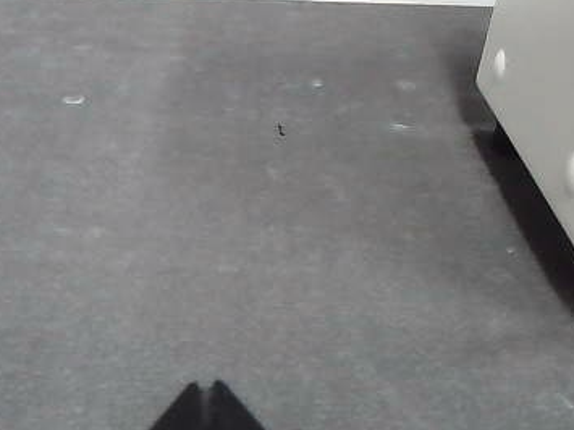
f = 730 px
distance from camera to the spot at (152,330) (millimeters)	307
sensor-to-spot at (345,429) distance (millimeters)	272
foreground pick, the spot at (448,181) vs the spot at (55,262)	spot at (55,262)
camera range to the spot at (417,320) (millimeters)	328
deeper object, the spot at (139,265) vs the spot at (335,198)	spot at (335,198)
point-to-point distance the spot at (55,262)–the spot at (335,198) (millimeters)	157
